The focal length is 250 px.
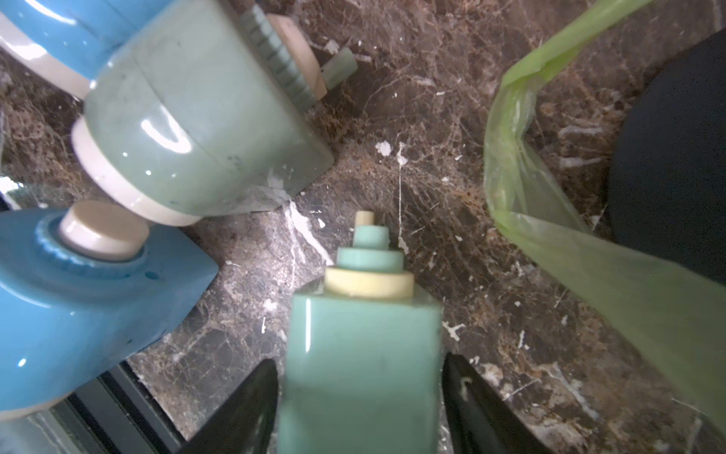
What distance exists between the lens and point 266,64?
3.08 inches

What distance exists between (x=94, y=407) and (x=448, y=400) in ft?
0.78

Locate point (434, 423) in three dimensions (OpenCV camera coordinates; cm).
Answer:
(2.1, 5.4, 7.5)

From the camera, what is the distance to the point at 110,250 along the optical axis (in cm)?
10.0

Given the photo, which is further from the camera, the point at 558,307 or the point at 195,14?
the point at 558,307

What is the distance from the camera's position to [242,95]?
0.243ft

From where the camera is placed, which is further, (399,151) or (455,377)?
(399,151)

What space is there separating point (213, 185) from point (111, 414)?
0.20 m

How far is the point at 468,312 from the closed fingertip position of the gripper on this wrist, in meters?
0.09

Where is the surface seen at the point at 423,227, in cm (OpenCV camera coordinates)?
(3.8, 0.1, 15.5)

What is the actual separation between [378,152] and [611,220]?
5.50 inches

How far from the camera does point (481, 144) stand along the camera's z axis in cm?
15.2

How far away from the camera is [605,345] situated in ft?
0.50

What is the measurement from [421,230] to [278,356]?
0.12 metres

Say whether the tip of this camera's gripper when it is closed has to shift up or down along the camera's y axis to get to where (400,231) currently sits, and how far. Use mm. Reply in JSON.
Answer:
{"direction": "up", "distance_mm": 47}

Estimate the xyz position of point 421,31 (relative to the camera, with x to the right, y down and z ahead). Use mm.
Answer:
(35, -106, 149)

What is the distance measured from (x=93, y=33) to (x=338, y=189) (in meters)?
0.11

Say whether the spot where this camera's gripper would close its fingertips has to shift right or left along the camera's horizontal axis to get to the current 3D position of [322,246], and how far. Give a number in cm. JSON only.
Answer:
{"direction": "left", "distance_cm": 2.5}

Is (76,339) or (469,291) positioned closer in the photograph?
(76,339)

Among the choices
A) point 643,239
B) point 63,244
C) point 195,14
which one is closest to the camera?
point 195,14

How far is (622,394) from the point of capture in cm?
15.4

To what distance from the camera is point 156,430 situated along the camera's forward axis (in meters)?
0.17

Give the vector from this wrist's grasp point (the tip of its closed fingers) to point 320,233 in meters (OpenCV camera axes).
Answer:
(-0.027, -0.046, 0.064)

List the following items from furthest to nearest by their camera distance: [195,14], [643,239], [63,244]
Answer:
[643,239] → [63,244] → [195,14]

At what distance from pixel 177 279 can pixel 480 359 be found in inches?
6.98

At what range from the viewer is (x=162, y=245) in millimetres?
134

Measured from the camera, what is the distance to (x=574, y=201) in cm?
15.0
